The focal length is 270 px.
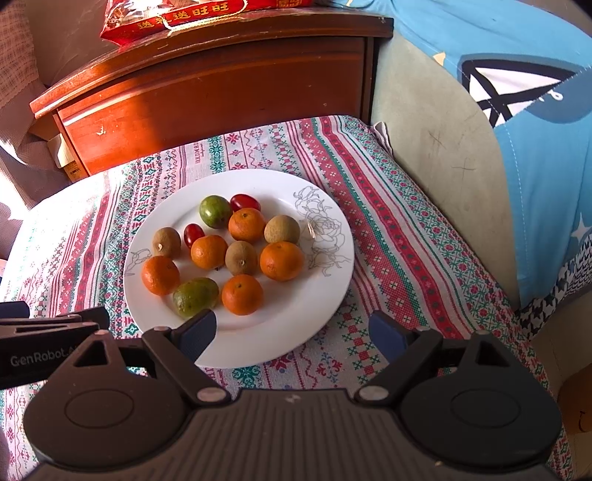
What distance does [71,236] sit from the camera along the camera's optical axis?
10.73 inches

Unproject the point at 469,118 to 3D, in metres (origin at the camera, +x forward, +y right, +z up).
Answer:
(0.181, 0.152, 0.112)

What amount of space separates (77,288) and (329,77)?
391 millimetres

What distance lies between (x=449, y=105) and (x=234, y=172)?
0.763 ft

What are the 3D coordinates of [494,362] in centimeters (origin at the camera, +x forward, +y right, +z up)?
(6.4, 6.4, -3.6)

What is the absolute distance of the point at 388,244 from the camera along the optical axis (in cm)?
23.3

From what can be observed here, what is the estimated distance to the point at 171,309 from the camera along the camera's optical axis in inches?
8.01

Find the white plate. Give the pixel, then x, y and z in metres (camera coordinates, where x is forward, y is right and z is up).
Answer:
(259,348), at (0.179, -0.022, -0.068)

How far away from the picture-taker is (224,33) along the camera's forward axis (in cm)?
22.8

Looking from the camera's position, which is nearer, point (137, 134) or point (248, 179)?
point (248, 179)

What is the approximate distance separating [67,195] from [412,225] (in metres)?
0.454

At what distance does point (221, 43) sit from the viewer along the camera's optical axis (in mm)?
237

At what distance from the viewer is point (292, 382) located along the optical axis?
0.174 meters

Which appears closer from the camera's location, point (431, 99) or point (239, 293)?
point (239, 293)

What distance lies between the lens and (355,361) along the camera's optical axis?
179 mm

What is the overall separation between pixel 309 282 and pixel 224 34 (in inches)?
10.94

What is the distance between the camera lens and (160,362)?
0.067m

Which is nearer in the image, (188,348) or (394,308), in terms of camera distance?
(188,348)
